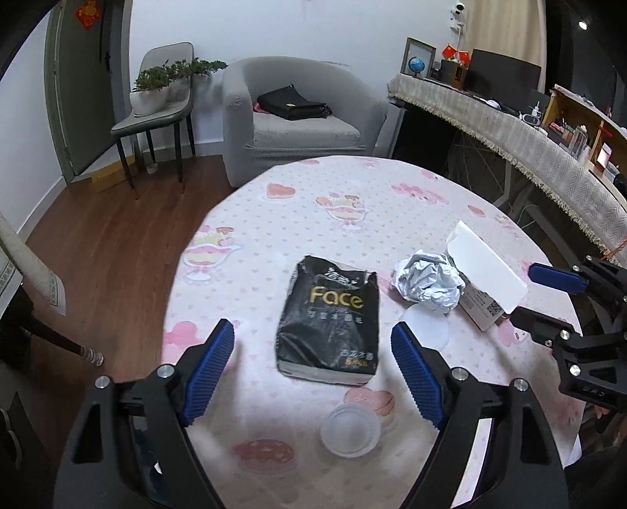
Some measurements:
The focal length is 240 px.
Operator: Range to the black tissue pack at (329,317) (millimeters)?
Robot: approximately 126 millimeters
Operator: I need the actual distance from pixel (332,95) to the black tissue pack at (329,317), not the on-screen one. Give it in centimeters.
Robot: approximately 128.0 centimeters
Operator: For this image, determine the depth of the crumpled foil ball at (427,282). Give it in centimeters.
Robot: approximately 14.2 centimeters
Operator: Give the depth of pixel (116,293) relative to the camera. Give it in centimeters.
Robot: approximately 66.7 centimeters
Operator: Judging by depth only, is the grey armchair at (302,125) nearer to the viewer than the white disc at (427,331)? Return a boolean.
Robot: false
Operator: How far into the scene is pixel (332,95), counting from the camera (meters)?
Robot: approximately 1.044 meters
